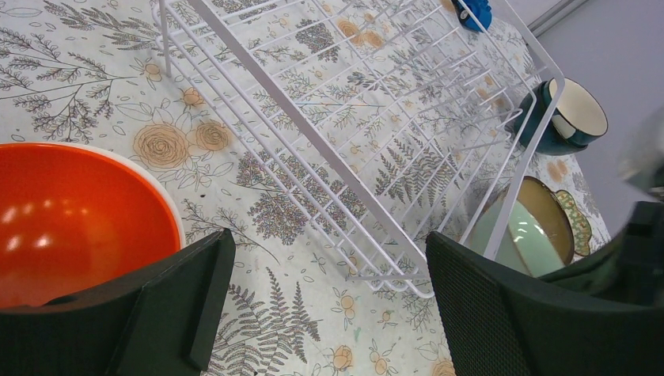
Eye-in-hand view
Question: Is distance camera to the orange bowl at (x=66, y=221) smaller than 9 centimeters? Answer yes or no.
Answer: No.

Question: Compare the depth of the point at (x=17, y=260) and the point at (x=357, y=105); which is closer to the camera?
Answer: Going with the point at (x=17, y=260).

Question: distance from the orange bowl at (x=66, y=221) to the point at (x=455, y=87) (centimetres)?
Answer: roughly 50.6 centimeters

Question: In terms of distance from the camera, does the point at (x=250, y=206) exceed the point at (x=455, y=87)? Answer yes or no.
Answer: No.

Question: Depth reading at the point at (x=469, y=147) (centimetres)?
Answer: 47.2 centimeters from the camera.

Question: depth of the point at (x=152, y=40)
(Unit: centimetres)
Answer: The point at (x=152, y=40) sits about 29.3 centimeters away.

